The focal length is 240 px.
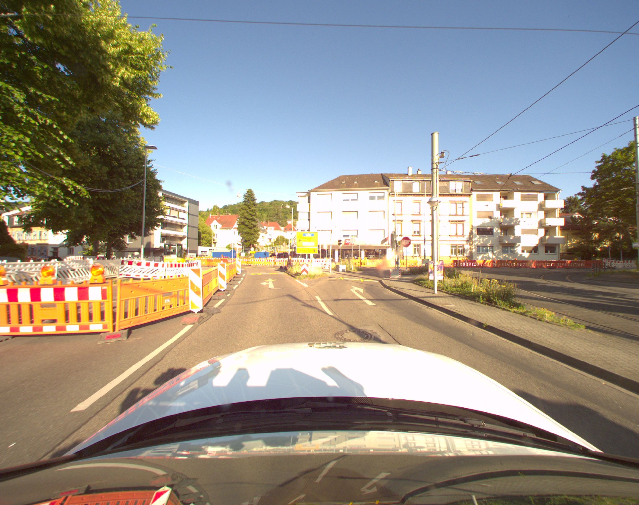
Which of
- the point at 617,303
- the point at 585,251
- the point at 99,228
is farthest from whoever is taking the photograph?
the point at 585,251

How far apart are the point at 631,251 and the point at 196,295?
199ft

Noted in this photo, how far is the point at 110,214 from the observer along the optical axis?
1512cm

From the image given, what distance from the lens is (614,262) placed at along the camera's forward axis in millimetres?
36000

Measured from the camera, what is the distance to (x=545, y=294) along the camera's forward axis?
33.9ft

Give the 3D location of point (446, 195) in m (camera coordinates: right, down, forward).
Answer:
(19.36, -8.64, 37.94)

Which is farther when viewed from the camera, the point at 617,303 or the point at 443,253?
the point at 443,253

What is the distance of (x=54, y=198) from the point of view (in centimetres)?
720

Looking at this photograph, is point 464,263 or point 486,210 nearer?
point 464,263

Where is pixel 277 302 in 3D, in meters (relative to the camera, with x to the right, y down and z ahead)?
(-1.56, 1.74, 8.14)

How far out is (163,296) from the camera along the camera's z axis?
18.2 ft

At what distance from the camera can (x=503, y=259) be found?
37643mm

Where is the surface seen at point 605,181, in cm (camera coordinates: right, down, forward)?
(3120, -758, 2650)

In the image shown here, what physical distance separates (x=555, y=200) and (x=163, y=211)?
5277 cm

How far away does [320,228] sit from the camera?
3942 cm

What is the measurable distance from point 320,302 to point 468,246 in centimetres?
3749

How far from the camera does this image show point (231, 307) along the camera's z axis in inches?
298

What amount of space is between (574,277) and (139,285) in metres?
28.6

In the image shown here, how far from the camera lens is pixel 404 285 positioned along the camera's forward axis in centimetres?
1162

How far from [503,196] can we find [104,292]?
49344 millimetres

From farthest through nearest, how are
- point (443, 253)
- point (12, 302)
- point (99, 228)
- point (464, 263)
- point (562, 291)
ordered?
point (443, 253) > point (464, 263) > point (99, 228) > point (562, 291) > point (12, 302)

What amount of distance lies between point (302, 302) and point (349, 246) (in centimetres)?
3093

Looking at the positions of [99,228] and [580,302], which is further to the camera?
[99,228]
